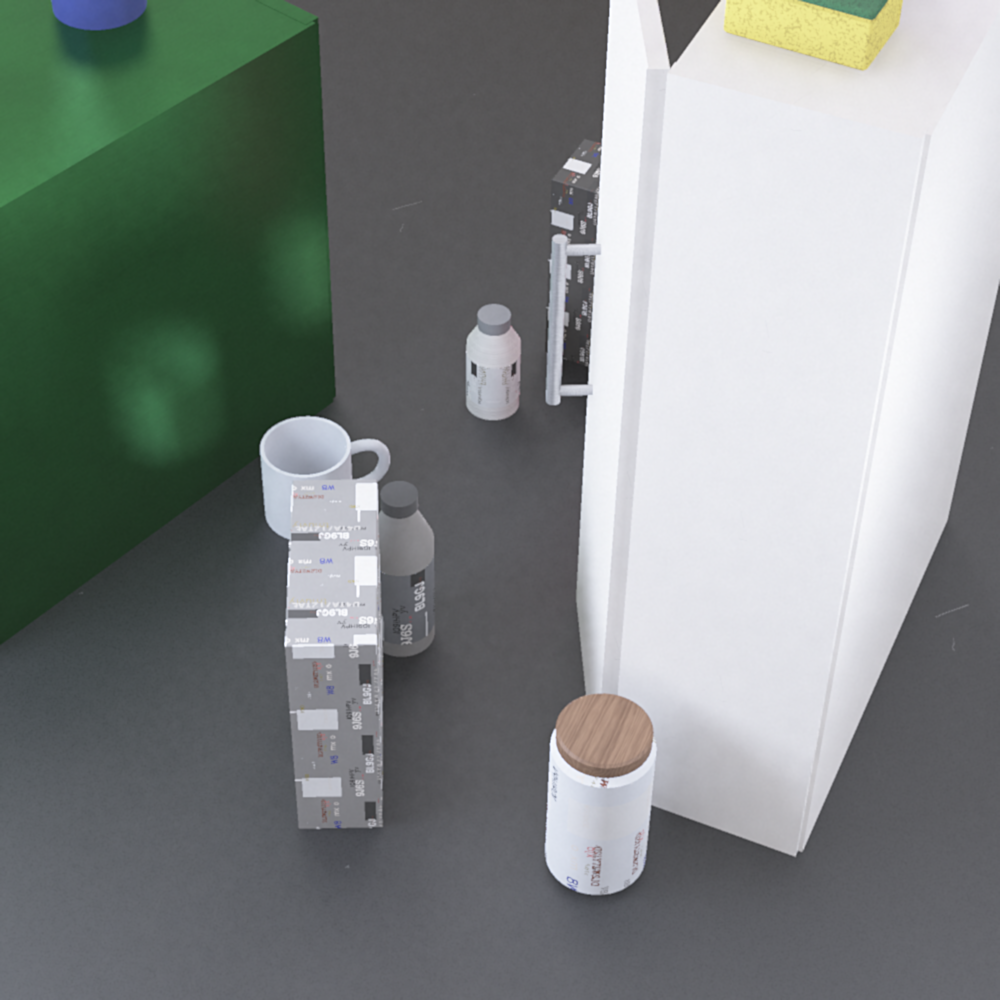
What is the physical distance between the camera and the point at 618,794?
1.584 metres

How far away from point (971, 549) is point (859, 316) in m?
0.652

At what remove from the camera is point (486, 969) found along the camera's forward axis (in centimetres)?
162.2

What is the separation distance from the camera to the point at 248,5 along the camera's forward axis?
71.18 inches

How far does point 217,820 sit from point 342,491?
0.905 feet

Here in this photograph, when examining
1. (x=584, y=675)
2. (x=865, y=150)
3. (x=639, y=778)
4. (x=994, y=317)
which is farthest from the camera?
(x=994, y=317)

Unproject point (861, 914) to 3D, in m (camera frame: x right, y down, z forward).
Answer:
(0.271, 0.311, 1.662)

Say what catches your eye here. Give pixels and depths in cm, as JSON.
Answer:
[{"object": "box", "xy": [335, 653], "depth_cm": 157.4}, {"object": "mug", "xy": [308, 457], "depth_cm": 197.0}]

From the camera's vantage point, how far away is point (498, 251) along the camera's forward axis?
7.357 ft

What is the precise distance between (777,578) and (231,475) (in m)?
0.651

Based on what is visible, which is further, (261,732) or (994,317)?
(994,317)

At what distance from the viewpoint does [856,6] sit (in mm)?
1268

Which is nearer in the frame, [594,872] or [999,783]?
[594,872]

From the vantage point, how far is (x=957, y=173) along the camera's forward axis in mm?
1386

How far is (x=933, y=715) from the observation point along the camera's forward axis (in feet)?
5.923

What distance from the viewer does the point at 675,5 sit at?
8.488 ft

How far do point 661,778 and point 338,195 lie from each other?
85.3cm

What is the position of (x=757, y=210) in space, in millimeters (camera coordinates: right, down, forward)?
(154, -173, 1323)
